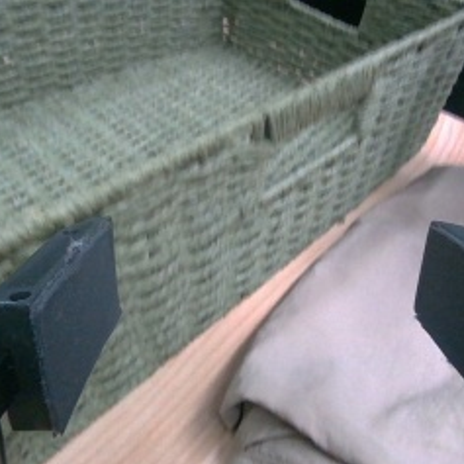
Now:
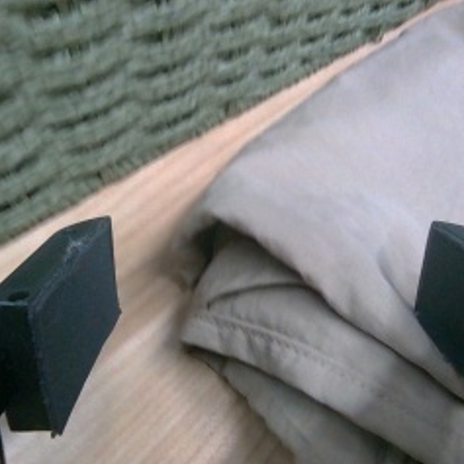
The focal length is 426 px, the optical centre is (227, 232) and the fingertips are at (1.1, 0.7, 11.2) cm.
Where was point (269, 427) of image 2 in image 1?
out of view
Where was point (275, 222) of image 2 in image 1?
[281, 397]
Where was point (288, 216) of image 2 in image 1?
[288, 387]
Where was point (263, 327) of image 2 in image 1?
[278, 462]
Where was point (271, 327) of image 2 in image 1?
[282, 462]
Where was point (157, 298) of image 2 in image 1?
[209, 439]
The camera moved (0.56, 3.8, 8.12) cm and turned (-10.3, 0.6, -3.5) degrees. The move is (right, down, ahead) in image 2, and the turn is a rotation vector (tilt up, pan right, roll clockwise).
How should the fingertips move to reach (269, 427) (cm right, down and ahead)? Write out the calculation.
Match in image 1: out of view, so can't triangulate
Depth ~ 10.1 cm
Right of the camera = (x - centre x) * depth / focal length = (269 - 227) * 10.1 / 426 = 1.0 cm
Down from the camera = (y - centre y) * depth / focal length = (427 - 232) * 10.1 / 426 = 4.6 cm
From the fingertips = (right, down, depth) - fingertips = (1.0, 4.6, 10.1) - (1.1, 0.7, 11.2) = (-0.1, 3.9, -1.1) cm
Between the fingers? no
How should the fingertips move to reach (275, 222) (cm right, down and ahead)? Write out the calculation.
Match in image 1: (281, 397)
Lens distortion: small
Without the rotation = (281, 397) rotated by (10.3, -0.6, 3.5) degrees = (266, 316)
Disparity in y = 316 - 222 = 94 px
Pixels from centre = 316 - 232 = 84 px
Depth = (focal length * move down - pixels from centre * move ahead) / disparity = (426 * 3.8 - 84 * 8.12) / 94 = (1618.8 - 682.08) / 94 = 936.72 / 94 = 10.0 cm
Right of the camera = (x - centre x) * depth / focal length = (275 - 227) * 10.0 / 426 = 1.1 cm
Down from the camera = (y - centre y) * depth / focal length = (222 - 232) * 10.0 / 426 = -0.2 cm
From the fingertips = (right, down, depth) - fingertips = (1.1, -0.2, 10.0) - (1.1, 0.7, 11.2) = (0.0, -0.9, -1.2) cm
Between the fingers? maybe
